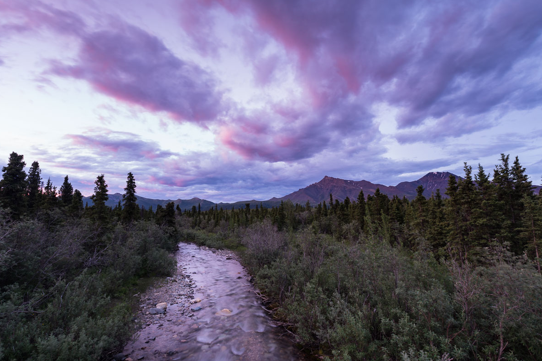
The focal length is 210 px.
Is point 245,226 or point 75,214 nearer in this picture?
point 75,214

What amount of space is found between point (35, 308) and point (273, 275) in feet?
34.6

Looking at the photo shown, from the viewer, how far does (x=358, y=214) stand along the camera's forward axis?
50.1 metres

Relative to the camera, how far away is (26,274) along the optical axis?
322 inches

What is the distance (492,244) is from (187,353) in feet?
52.9

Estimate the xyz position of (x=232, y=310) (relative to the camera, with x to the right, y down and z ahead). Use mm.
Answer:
(-2293, 7743, 12391)

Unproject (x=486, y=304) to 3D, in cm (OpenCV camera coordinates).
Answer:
(597, 347, 581)

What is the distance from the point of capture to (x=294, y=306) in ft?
32.2

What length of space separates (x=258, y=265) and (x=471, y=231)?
23.8 meters

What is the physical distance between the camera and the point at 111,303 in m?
11.5

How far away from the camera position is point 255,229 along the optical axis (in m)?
34.2

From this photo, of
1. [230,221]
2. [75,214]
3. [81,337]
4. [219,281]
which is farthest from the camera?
[230,221]

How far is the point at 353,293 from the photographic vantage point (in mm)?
8325

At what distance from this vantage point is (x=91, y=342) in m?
6.12

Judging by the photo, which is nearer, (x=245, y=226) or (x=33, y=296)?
(x=33, y=296)

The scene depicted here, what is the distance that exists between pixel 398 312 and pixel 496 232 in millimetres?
25367

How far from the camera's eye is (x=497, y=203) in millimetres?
21633

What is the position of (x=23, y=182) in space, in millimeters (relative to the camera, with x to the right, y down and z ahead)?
(-29540, 335, 24797)

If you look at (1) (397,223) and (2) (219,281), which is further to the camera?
(1) (397,223)

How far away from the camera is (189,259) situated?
28.1 meters

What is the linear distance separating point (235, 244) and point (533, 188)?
141ft

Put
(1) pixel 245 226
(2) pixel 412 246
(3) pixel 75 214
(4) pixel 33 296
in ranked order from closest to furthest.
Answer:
(4) pixel 33 296, (3) pixel 75 214, (2) pixel 412 246, (1) pixel 245 226

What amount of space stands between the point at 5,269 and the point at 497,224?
1412 inches
